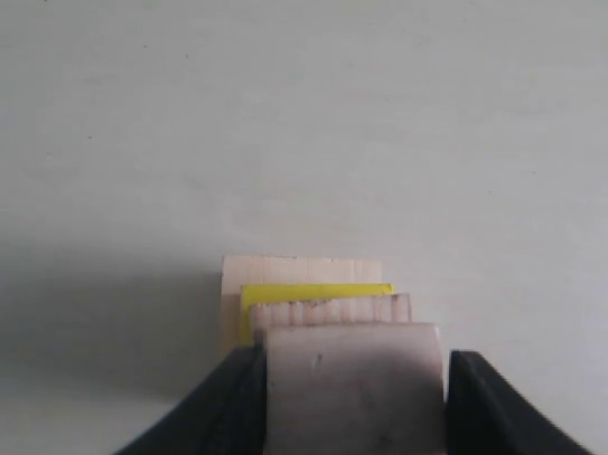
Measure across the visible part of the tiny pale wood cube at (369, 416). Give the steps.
Real size ~ 2.8 cm
Endpoints: (267, 422), (443, 413)
Apparent size = sqrt((443 - 267)**2 + (422 - 413)**2) = 176 px
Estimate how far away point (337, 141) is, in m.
0.376
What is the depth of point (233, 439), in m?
0.079
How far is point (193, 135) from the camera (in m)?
0.357
